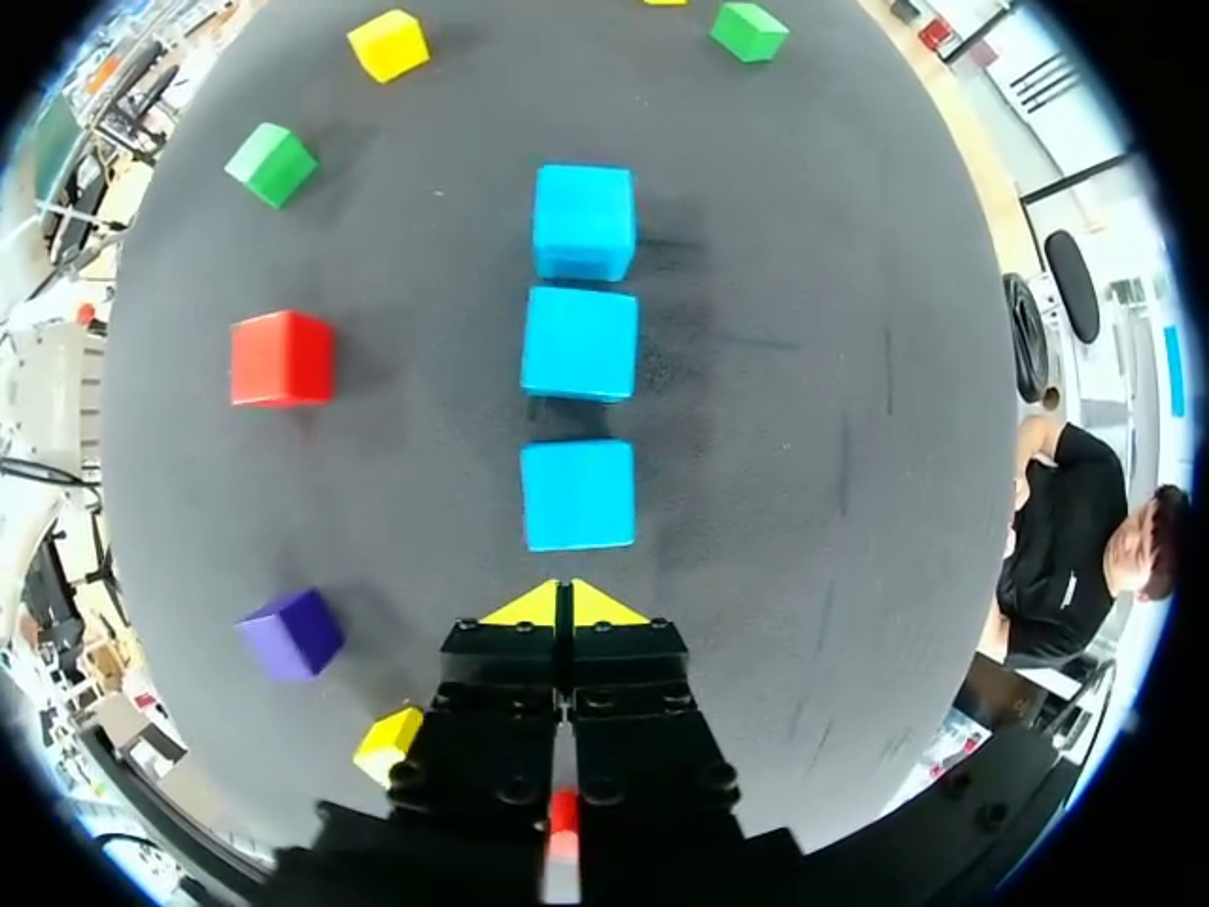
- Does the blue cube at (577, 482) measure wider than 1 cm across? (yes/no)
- yes
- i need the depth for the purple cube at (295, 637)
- ~10.9 cm
